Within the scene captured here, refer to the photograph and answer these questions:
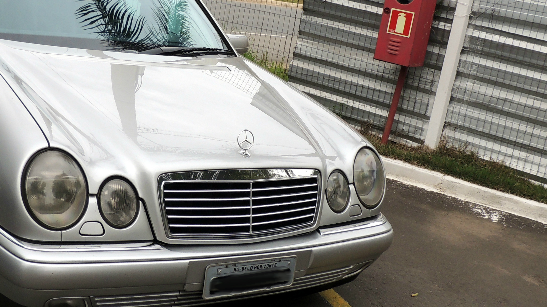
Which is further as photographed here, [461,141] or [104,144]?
[461,141]

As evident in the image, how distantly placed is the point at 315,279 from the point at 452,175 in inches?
129

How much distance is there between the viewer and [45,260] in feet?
7.57

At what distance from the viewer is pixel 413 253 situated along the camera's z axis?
435 centimetres

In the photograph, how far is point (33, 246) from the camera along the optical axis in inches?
92.7

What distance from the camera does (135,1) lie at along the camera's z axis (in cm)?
388

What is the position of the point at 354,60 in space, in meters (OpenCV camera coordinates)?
(0.80, -0.93, 6.66)

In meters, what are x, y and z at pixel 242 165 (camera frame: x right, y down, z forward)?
(-0.13, 0.05, 2.66)

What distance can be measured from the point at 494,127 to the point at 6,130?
15.2 feet

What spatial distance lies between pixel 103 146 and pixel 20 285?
0.57 meters

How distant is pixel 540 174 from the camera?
5906 mm

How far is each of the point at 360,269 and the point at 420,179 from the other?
9.10ft

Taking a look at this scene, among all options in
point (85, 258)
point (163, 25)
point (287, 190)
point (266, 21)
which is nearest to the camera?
point (85, 258)

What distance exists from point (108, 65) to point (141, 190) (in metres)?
0.99

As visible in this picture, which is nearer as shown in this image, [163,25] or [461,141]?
[163,25]

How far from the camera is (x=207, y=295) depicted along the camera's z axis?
262 cm

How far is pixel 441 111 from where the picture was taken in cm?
620

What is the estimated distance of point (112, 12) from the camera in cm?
372

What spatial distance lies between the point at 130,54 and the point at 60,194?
1242 mm

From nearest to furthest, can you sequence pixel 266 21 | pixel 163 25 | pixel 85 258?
pixel 85 258
pixel 163 25
pixel 266 21

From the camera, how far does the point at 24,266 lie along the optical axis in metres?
2.30

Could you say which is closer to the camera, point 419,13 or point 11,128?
point 11,128

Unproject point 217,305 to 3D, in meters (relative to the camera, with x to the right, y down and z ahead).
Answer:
(-0.25, 0.67, 3.01)
